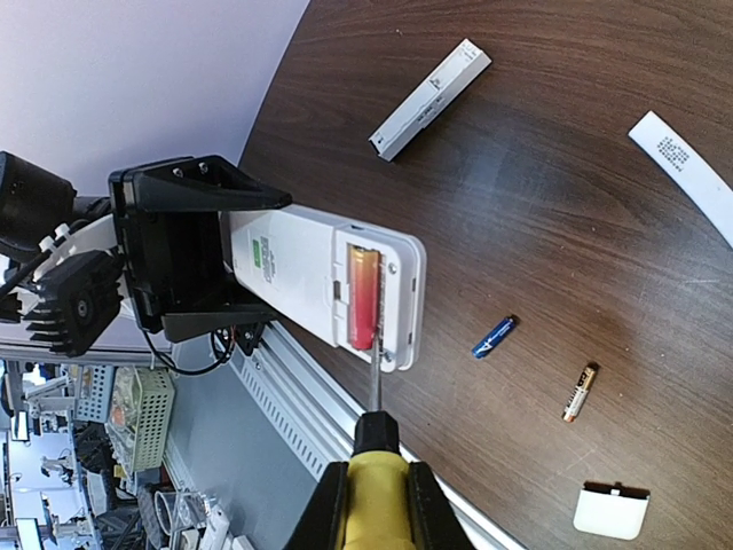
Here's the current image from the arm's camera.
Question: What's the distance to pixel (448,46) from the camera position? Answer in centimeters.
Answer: 37.1 cm.

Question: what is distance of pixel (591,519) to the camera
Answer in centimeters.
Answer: 21.9 cm.

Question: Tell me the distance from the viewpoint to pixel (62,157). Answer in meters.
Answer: 0.474 m.

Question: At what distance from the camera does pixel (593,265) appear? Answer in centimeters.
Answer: 25.9 cm.

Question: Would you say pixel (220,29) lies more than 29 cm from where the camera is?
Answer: Yes.

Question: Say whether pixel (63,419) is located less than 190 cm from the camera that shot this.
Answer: No.

